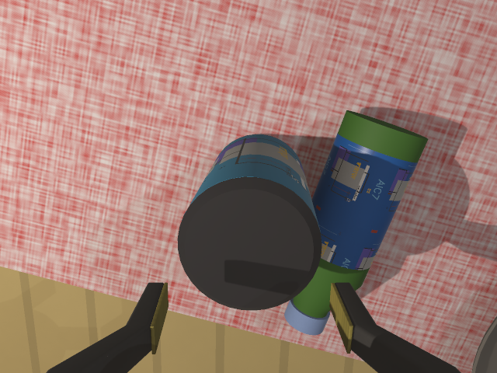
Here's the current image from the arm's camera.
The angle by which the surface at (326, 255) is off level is 23 deg.
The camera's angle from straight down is 17 deg.
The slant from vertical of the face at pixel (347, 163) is 46 deg.
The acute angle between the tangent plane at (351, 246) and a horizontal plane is 4 deg.
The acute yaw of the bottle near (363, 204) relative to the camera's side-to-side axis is 72 deg.
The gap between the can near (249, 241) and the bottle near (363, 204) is 4 mm.
